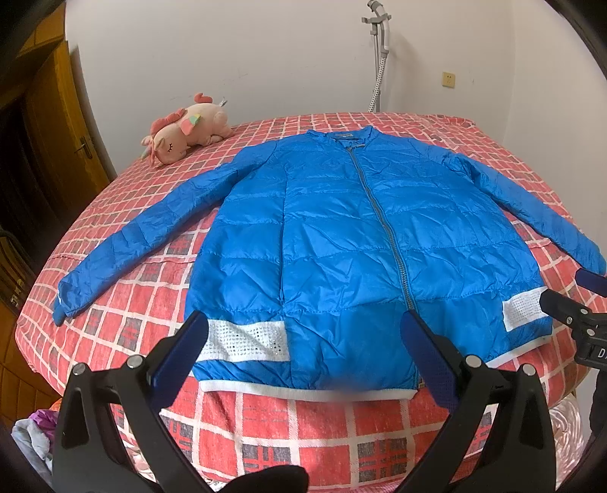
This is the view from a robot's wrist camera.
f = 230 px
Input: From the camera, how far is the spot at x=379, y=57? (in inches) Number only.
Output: 29.0
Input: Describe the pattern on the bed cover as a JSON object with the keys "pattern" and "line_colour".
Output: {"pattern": "checked", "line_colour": "white"}
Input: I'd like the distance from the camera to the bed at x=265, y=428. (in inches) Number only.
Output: 5.9
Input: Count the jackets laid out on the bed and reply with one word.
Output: One
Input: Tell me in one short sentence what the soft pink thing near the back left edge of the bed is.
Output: It is a plush toy animal.
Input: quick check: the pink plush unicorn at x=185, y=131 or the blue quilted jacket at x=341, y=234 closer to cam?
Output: blue quilted jacket
